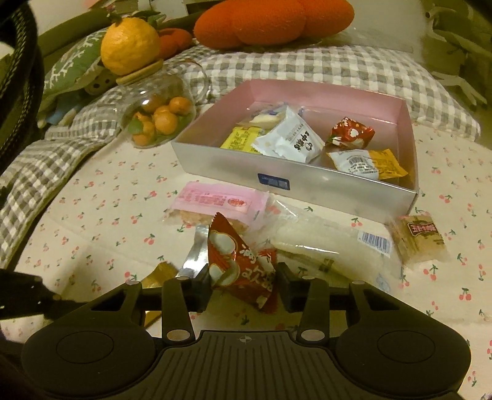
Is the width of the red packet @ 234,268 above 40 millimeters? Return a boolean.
False
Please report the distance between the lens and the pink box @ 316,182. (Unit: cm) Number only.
18.6
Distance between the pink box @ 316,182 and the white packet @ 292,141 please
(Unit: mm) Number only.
53
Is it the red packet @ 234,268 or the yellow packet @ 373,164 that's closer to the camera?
red packet
